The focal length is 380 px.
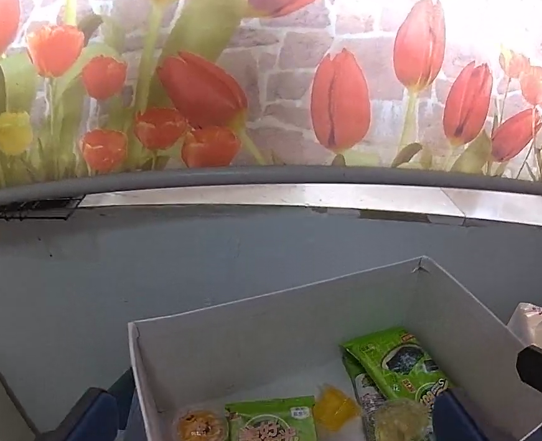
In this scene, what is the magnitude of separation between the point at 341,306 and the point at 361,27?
264 millimetres

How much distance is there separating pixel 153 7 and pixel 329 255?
33.6 cm

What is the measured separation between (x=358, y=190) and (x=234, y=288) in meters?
0.20

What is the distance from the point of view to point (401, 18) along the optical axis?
31.6cm

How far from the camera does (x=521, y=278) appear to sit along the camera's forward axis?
48.0cm

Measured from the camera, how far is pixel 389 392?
0.31 meters

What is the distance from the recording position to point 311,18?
12.33 inches

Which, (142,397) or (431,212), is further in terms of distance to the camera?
(431,212)

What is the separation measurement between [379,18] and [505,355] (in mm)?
324

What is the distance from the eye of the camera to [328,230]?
44.3 centimetres

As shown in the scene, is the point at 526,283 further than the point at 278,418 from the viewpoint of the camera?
Yes

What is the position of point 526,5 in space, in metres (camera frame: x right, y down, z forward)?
(0.273, -0.252, 0.303)

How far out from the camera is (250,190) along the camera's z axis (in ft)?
1.49

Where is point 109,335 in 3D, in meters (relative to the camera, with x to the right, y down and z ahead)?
(-0.239, 0.162, 0.509)

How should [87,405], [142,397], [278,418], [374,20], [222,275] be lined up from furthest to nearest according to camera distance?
[222,275], [374,20], [278,418], [142,397], [87,405]

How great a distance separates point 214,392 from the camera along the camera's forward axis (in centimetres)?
32.8

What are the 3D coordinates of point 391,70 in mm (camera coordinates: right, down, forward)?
(115, -150, 343)

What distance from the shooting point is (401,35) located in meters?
0.33

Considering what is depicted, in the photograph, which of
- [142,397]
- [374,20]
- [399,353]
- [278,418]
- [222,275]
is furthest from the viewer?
[222,275]

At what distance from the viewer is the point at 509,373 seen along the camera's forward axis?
26.4 centimetres

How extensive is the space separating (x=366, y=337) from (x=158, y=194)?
28.4cm

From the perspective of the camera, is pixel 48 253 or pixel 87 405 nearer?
pixel 87 405

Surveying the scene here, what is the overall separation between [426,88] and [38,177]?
0.41 m
